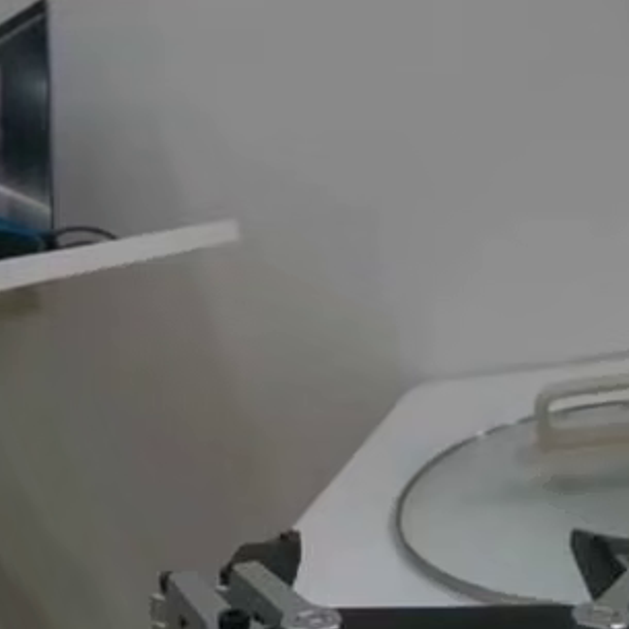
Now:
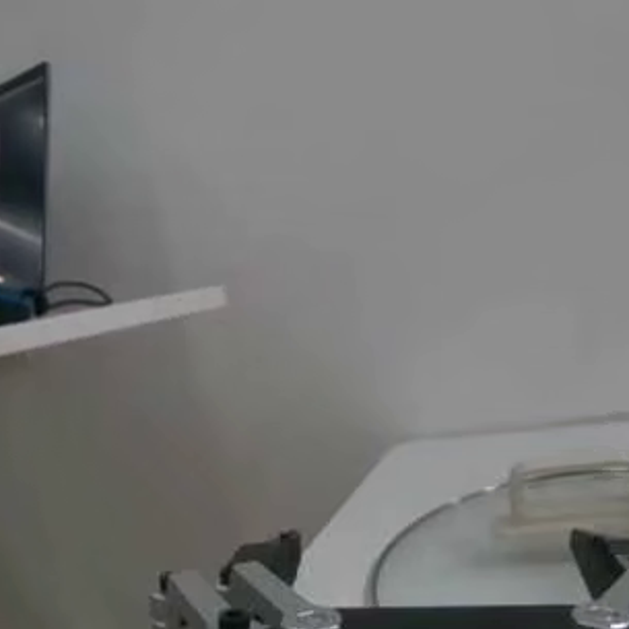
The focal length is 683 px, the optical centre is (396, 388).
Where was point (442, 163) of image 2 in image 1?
[456, 92]
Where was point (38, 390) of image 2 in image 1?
[54, 343]
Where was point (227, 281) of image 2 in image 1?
[239, 216]
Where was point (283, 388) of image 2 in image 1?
[299, 333]
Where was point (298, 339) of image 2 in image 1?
[312, 281]
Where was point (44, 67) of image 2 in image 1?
[43, 4]
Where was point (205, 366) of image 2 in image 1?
[220, 312]
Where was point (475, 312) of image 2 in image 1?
[493, 247]
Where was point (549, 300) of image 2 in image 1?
[570, 232]
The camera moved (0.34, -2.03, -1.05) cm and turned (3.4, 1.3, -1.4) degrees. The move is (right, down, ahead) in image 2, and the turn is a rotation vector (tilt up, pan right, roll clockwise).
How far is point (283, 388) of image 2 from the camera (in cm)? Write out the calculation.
In image 1: (299, 333)
Lens distortion: small
Corrected for the turn = (299, 333) rotated by (-3.4, -1.3, 1.4) degrees = (284, 371)
Shift in y = 371 − 388 = -17 px
Pixels from centre = 371 − 388 = -17 px
Depth = (focal length × move down − pixels from centre × move ahead) / shift = (683 × (-2.03) − (-17) × (-1.05)) / (-17) = (-1386.49 − 17.85) / (-17) = -1404.34 / (-17) = 82.6 cm
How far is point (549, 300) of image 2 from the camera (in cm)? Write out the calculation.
In image 1: (570, 232)
Lens distortion: small
Corrected for the turn = (570, 232) rotated by (-3.4, -1.3, 1.4) degrees = (555, 279)
Shift in y = 279 − 300 = -21 px
Pixels from centre = 279 − 388 = -109 px
Depth = (focal length × move down − pixels from centre × move ahead) / shift = (683 × (-2.03) − (-109) × (-1.05)) / (-21) = (-1386.49 − 114.45) / (-21) = -1500.94 / (-21) = 71.5 cm
